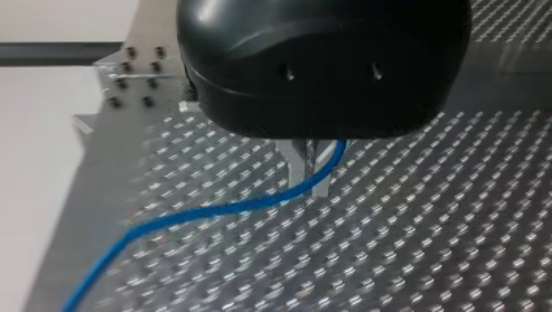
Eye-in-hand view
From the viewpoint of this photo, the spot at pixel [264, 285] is 26 cm away.
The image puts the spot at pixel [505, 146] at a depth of 36 cm.
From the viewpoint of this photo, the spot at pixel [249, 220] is 29 cm away.
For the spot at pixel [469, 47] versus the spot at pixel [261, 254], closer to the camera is the spot at pixel [261, 254].
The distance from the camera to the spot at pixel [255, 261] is 27 cm.
